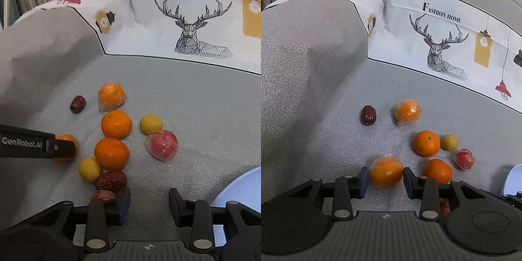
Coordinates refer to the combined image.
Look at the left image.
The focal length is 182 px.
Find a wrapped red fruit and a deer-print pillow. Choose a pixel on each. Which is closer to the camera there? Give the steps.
Wrapped red fruit: pixel (163, 145), depth ≈ 18.3 cm
Deer-print pillow: pixel (199, 23), depth ≈ 33.5 cm
Comparison: 18.3 < 33.5
Closer: wrapped red fruit
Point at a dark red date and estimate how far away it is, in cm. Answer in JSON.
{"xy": [110, 180], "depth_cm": 16.8}
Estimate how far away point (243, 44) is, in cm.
30.6
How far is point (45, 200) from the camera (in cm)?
18.0
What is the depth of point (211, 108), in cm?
23.7
